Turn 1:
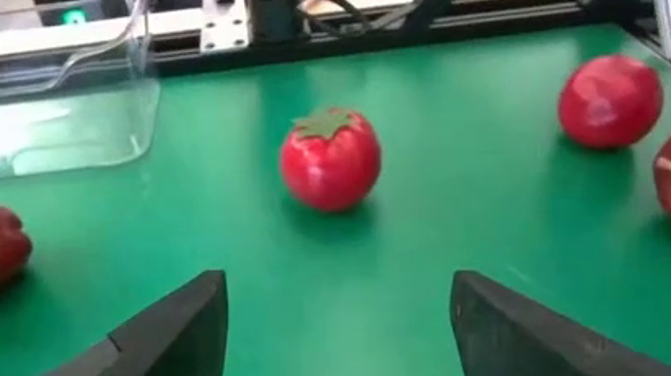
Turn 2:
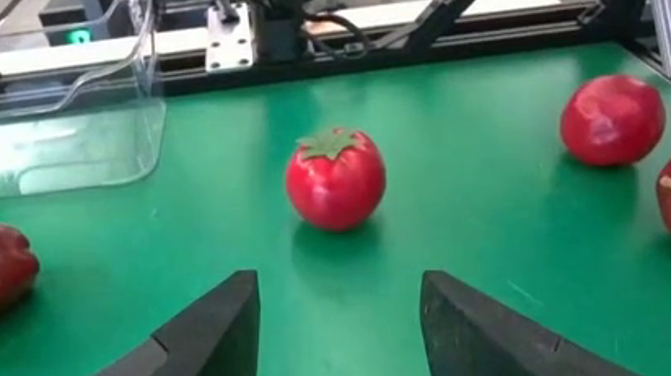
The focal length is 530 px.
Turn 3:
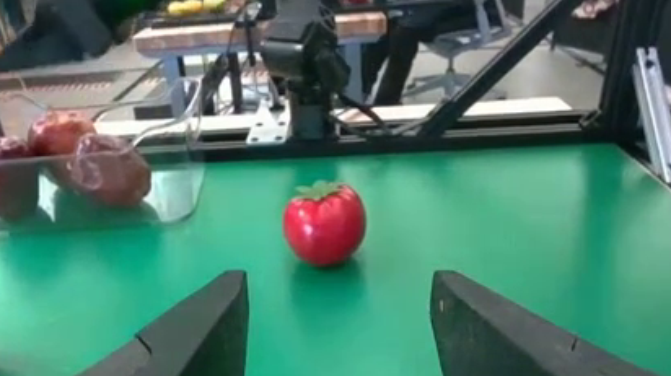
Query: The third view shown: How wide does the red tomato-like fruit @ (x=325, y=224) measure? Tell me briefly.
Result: I'd say 65 mm.
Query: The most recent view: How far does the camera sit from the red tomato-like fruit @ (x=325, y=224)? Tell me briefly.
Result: Depth: 414 mm.
